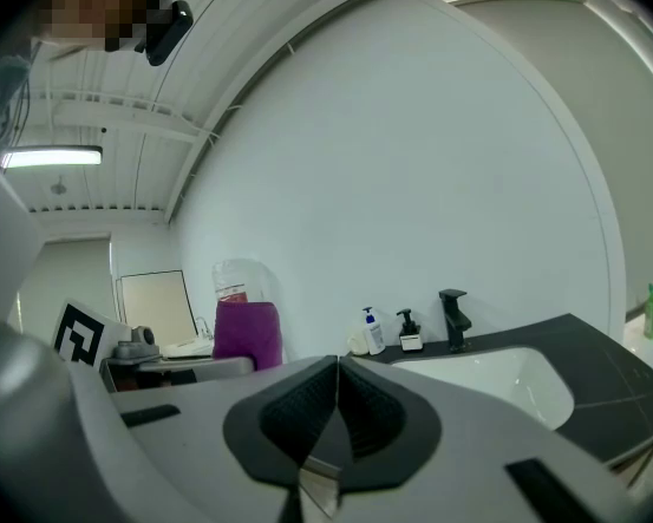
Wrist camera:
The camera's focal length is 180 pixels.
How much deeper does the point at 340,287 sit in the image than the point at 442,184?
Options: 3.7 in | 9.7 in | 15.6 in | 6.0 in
9.7 in
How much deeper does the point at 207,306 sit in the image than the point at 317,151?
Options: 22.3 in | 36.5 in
36.5 in
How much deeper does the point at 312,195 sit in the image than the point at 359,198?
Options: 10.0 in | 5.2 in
5.2 in
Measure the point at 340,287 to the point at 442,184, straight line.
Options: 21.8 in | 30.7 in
21.8 in
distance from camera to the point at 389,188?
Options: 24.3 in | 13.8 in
24.3 in
